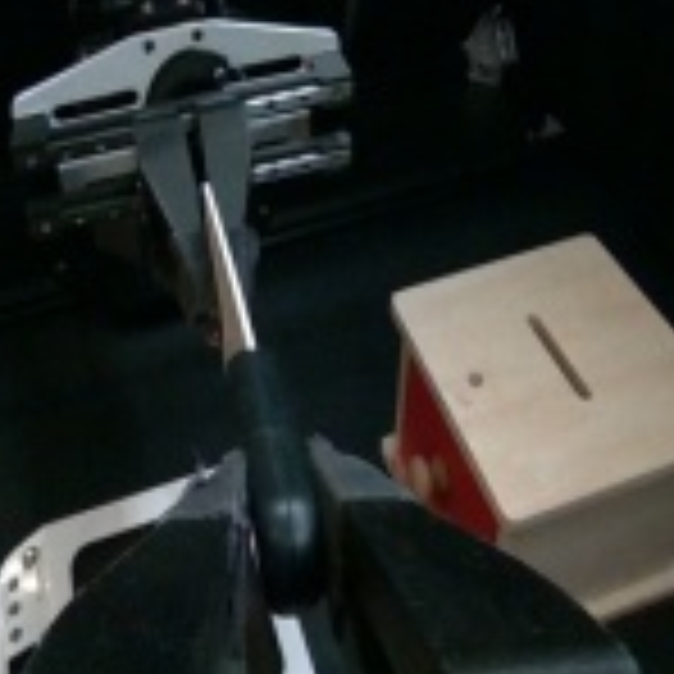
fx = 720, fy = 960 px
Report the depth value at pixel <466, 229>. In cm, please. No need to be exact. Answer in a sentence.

The estimated depth of pixel <466, 229> from the camera is 75 centimetres.

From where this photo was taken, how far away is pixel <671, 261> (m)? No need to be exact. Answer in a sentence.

From where the picture was taken, pixel <671, 261> is about 0.69 metres away.

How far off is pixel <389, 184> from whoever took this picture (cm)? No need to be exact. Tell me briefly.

In camera coordinates, pixel <389, 184> has a depth of 77 centimetres.

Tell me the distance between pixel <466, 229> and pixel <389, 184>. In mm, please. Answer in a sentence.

The segment joining pixel <466, 229> and pixel <389, 184> has a length of 86 millimetres.

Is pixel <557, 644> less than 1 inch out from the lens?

no

